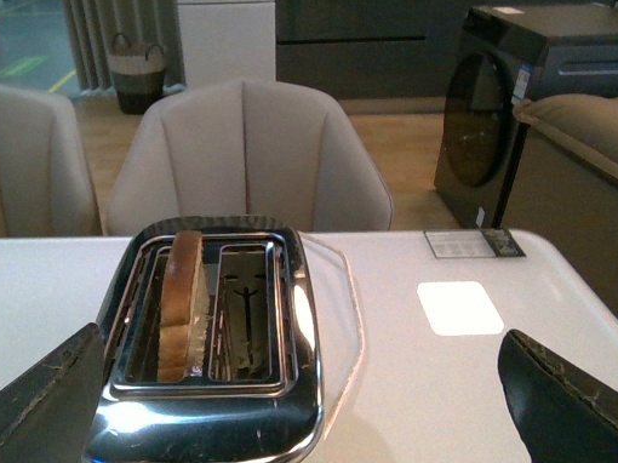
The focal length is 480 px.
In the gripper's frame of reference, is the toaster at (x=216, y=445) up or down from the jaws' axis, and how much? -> Down: 15.4 centimetres
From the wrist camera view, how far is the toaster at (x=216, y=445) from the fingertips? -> 18.1 centimetres
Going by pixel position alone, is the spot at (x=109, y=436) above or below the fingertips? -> Below
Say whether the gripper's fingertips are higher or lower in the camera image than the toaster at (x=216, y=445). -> Higher
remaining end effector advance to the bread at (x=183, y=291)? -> 17.7 centimetres
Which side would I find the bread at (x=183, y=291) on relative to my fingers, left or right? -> Left
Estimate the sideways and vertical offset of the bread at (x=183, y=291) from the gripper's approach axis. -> Left: 5.8 centimetres, down: 11.9 centimetres
